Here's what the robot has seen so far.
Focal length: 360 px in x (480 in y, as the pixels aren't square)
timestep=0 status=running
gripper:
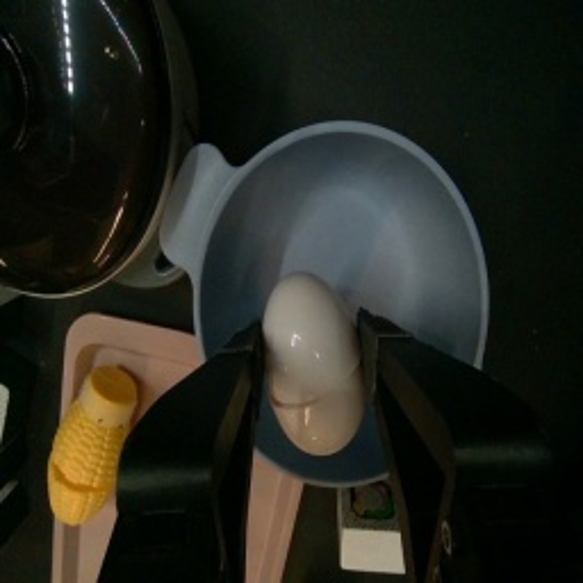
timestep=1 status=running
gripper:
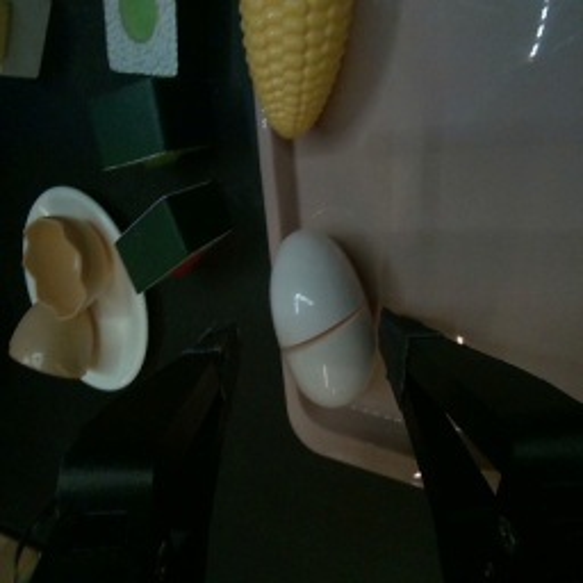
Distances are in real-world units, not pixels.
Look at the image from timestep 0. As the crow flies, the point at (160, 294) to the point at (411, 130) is 186 mm.
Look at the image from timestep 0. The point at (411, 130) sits 220 mm from the camera.
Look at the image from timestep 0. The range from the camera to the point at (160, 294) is 253 mm.
